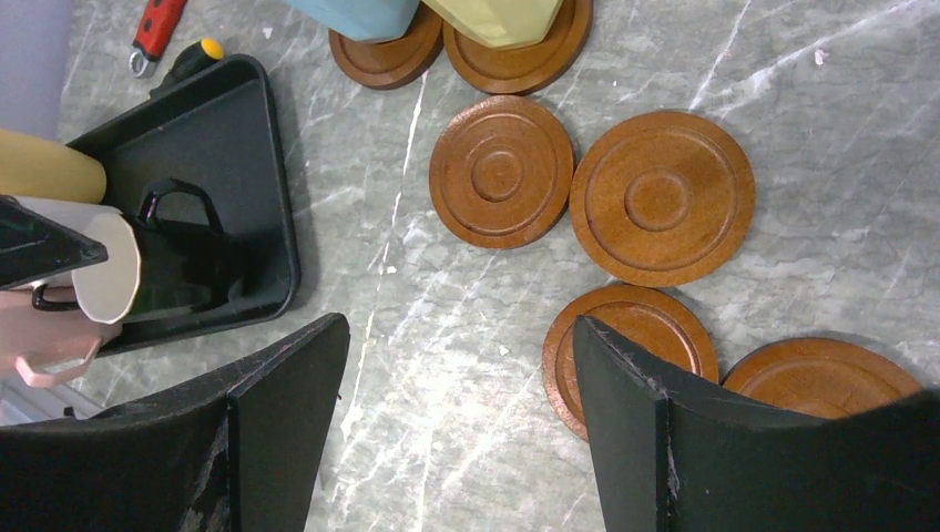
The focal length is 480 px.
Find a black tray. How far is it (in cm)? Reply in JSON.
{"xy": [197, 135], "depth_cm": 48.0}
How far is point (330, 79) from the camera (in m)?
0.414
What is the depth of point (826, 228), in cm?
27.3
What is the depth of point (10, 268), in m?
0.307
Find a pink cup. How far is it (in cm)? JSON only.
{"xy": [47, 338], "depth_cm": 44.8}
